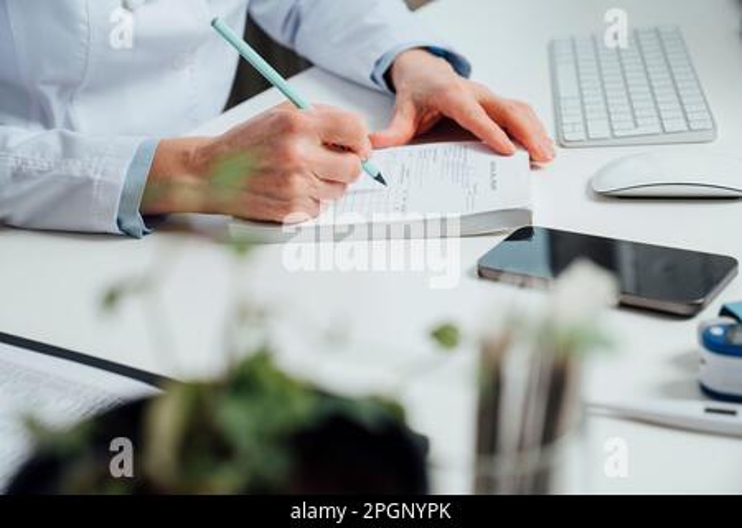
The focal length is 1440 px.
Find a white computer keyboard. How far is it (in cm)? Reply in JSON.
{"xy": [629, 91], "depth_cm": 112.5}
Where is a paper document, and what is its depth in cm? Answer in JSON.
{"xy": [431, 192], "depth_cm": 95.7}
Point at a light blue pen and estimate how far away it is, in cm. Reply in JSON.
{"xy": [277, 81], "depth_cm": 98.7}
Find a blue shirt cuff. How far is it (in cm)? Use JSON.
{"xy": [136, 190], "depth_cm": 95.7}
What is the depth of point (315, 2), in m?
1.290
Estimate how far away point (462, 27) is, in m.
1.359
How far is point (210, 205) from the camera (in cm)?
95.9
